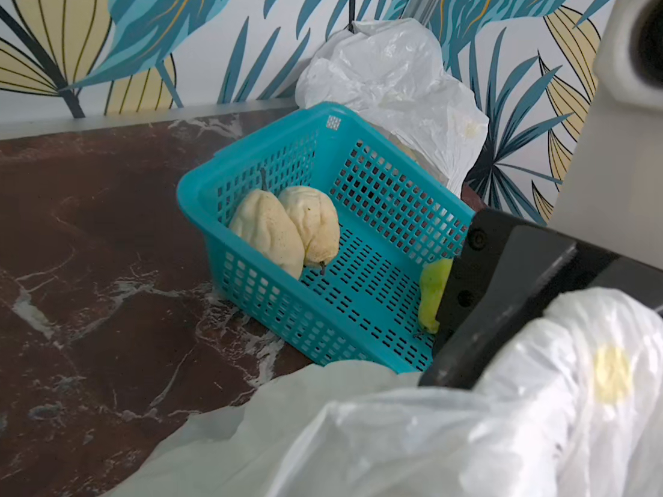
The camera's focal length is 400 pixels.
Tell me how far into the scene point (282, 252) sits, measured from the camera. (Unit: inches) 14.7
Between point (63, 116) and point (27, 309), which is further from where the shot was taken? point (63, 116)
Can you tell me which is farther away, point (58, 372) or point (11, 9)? point (11, 9)
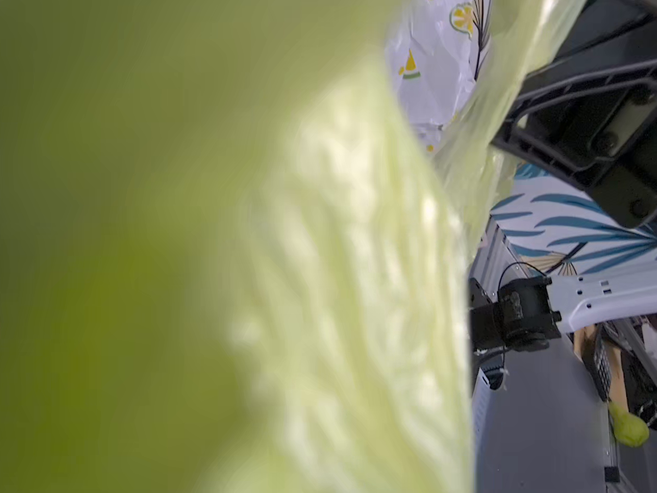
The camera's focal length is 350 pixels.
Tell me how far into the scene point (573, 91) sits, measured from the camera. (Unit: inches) 4.6
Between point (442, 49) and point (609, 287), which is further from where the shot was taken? point (442, 49)
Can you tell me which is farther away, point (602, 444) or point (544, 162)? point (602, 444)
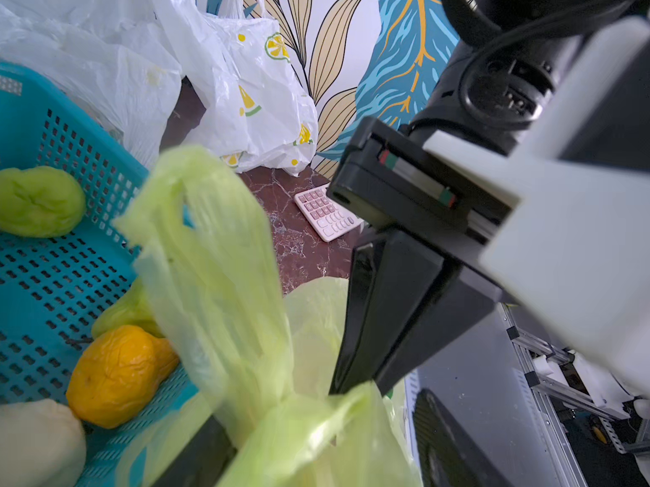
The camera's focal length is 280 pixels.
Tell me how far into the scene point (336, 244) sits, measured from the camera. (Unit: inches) 23.2
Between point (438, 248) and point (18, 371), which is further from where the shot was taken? point (18, 371)
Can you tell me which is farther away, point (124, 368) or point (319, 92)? point (319, 92)
